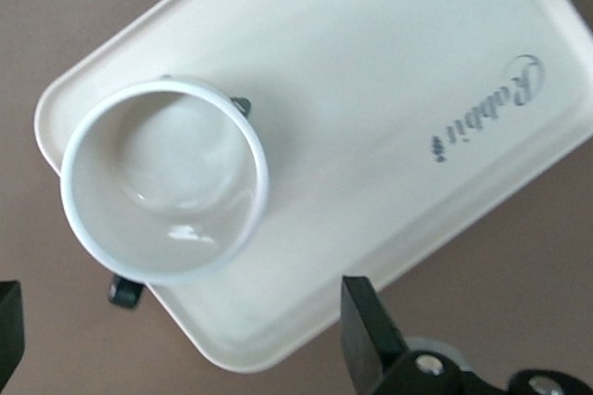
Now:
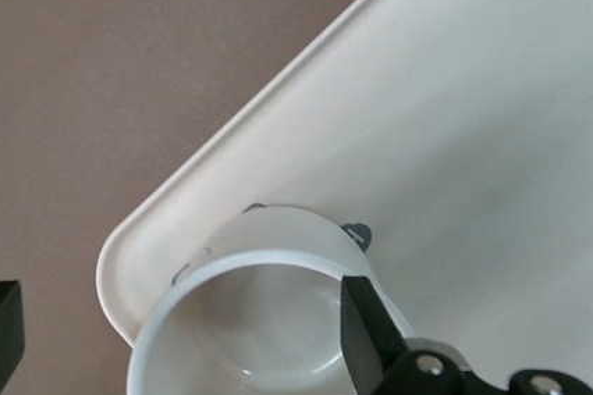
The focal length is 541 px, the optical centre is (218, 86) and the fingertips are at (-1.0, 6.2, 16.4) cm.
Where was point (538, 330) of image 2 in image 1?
[356, 183]
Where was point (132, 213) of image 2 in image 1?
[69, 72]
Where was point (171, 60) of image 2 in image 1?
out of view
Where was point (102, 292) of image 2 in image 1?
[39, 131]
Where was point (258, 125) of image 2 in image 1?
[176, 14]
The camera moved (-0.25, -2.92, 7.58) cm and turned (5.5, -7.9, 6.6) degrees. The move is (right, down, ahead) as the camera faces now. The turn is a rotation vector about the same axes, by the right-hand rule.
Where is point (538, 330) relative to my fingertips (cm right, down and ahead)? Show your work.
Match in image 1: (356, 183)
Lens distortion: small
Without the rotation = (356, 183) rotated by (-5.5, 7.9, -6.6) degrees = (457, 221)
Disparity in y = 221 - 330 = -109 px
Pixels from centre = 221 - 86 = 135 px
Depth = (focal length * move down - pixels from centre * move ahead) / disparity = (541 * (-2.92) - 135 * 7.58) / (-109) = (-1579.72 - 1023.3) / (-109) = -2603.02 / (-109) = 23.9 cm
Right of the camera ≈ 14.3 cm
Down from the camera ≈ 10.9 cm
From the fingertips = (right, down, depth) - fingertips = (14.3, 10.9, 23.9) - (-1.0, 6.2, 16.4) = (15.3, 4.7, 7.5) cm
If I closed now, would that point be between the fingertips? no
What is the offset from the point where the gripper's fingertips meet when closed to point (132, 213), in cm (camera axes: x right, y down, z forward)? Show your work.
Match in image 1: (69, 72)
Lens distortion: small
Without the rotation = (69, 72) rotated by (-5.5, 7.9, -6.6) degrees = (149, 136)
Disparity in y = 136 - 213 = -77 px
Pixels from centre = 136 - 86 = 50 px
Depth = (focal length * move down - pixels from centre * move ahead) / disparity = (541 * (-2.92) - 50 * 7.58) / (-77) = (-1579.72 - 379) / (-77) = -1958.72 / (-77) = 25.4 cm
Right of the camera = (x - centre x) * depth / focal length = (132 - 218) * 25.4 / 541 = -4.0 cm
Down from the camera = (y - centre y) * depth / focal length = (213 - 86) * 25.4 / 541 = 6.0 cm
From the fingertips = (right, down, depth) - fingertips = (-4.0, 6.0, 25.4) - (-1.0, 6.2, 16.4) = (-3.0, -0.2, 9.0) cm
If I closed now, would that point be between the fingertips? no
